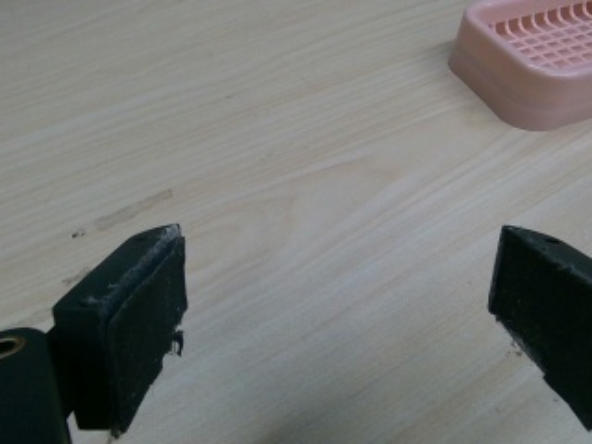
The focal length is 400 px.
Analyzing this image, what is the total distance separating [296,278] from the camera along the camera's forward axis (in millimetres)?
173

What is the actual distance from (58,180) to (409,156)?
7.38 inches

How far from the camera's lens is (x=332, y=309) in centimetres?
16.4

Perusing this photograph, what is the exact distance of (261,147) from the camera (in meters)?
0.221

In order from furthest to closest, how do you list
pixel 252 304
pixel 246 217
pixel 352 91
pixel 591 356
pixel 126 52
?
pixel 126 52, pixel 352 91, pixel 246 217, pixel 252 304, pixel 591 356

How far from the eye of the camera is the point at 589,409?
0.069m

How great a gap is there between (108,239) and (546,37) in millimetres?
285

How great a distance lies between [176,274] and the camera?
0.091 meters

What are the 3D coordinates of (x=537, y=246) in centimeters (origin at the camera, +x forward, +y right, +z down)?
(8.1, 5.0, 0.5)

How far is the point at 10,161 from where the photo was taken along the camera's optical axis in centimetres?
22.6

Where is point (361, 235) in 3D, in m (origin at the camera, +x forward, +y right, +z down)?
(0.184, 0.030, 0.006)

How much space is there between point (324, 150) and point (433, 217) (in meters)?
0.068

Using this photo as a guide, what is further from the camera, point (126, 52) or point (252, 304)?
point (126, 52)

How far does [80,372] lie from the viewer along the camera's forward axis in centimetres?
6.7

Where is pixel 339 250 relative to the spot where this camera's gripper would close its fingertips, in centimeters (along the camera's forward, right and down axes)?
(6.7, 0.8, 0.5)

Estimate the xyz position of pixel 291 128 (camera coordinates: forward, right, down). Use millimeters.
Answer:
(229, -3, -53)

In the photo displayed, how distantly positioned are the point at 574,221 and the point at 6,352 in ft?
0.697

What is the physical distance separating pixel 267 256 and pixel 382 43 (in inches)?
7.21

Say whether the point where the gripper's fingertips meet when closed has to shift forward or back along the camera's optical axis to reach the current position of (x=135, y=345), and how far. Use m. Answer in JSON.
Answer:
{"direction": "back", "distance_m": 0.040}

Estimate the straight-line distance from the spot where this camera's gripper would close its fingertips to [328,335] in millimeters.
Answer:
58

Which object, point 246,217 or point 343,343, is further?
point 246,217

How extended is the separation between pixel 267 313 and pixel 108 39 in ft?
0.819

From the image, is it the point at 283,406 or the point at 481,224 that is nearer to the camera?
the point at 283,406

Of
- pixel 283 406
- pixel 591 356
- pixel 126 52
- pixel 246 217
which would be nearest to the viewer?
pixel 591 356

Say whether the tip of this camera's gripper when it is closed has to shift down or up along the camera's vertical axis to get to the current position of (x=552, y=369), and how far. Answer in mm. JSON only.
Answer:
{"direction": "down", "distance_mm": 21}

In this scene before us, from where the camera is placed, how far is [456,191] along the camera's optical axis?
0.645 ft

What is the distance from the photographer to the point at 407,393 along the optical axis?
14.4 cm
